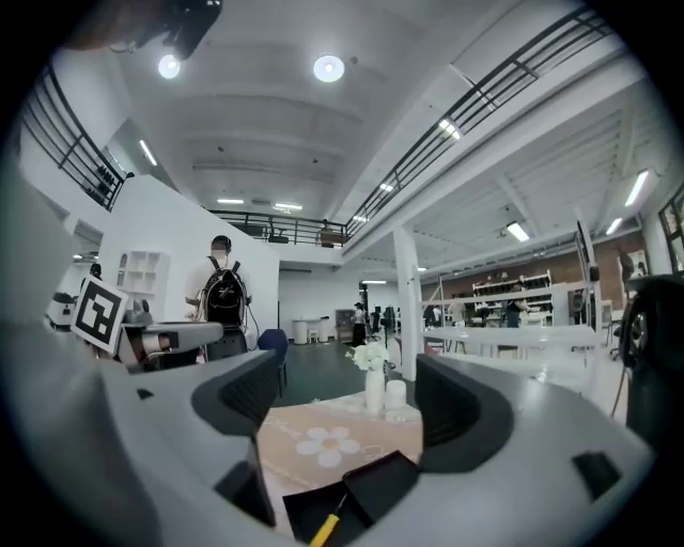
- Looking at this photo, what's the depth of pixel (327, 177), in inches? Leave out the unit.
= 233.9
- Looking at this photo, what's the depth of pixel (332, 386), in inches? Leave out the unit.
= 82.8
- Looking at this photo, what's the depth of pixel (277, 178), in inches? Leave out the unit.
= 222.9
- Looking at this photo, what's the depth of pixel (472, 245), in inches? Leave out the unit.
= 141.4
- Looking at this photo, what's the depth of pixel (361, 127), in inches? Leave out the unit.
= 152.4
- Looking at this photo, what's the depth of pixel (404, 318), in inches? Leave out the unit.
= 86.9
